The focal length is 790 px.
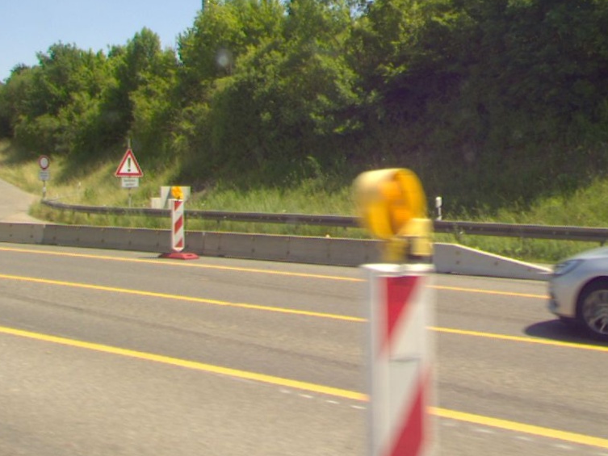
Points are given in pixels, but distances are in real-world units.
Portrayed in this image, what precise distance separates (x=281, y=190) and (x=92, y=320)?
21423mm

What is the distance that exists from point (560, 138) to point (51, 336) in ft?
65.3

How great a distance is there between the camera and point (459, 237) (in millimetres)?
19270

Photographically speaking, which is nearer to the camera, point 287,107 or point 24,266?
point 24,266

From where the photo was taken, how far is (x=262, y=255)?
17651 mm

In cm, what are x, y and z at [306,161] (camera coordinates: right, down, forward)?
(17, -274, 3364)

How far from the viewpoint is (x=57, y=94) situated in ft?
262

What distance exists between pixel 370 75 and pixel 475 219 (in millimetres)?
10945

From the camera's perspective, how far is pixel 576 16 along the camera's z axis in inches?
926

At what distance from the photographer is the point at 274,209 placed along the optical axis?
2498cm

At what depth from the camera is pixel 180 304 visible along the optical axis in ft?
35.7

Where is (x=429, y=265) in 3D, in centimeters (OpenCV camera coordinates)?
(39, 11, 244)

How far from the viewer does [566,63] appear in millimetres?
24030

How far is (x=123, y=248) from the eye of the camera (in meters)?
20.4

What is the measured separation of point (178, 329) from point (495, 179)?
17.2 meters

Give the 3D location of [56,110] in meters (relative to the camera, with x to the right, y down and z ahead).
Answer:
(-24.31, -11.33, 82.13)

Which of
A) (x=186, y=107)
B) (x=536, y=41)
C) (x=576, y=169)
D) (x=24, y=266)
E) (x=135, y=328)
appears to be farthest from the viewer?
(x=186, y=107)

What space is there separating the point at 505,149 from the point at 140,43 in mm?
44301

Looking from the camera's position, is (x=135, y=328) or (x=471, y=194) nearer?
(x=135, y=328)

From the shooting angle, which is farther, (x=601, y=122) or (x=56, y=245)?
(x=601, y=122)

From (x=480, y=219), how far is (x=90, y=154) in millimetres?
53969

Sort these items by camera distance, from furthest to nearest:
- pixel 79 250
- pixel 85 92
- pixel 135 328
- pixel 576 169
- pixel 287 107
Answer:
1. pixel 85 92
2. pixel 287 107
3. pixel 576 169
4. pixel 79 250
5. pixel 135 328

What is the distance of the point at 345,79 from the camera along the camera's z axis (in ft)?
102
